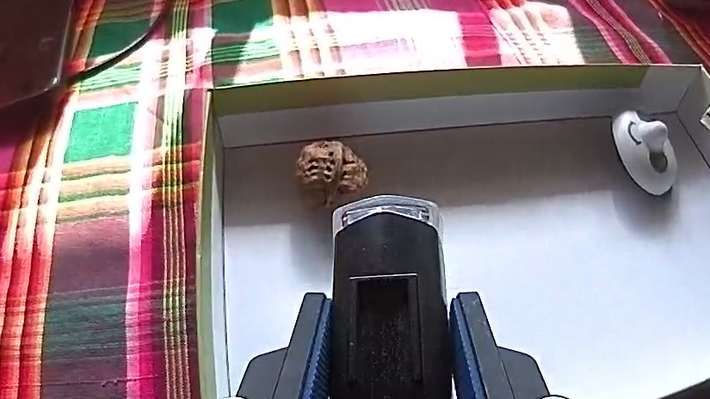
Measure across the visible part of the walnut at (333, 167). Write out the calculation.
True size: about 2.4 cm
Edges: (299, 185), (357, 156)
Apparent size = sqrt((357 - 299)^2 + (185 - 156)^2) = 65 px
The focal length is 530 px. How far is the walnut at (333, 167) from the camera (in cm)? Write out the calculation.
Depth = focal length * true size / apparent size = 530 * 2.4 / 65 = 19.6 cm
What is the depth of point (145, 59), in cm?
26.4
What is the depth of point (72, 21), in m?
0.27
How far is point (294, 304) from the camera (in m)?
0.18
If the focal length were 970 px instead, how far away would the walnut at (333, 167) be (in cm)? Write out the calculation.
Depth = focal length * true size / apparent size = 970 * 2.4 / 65 = 35.8 cm
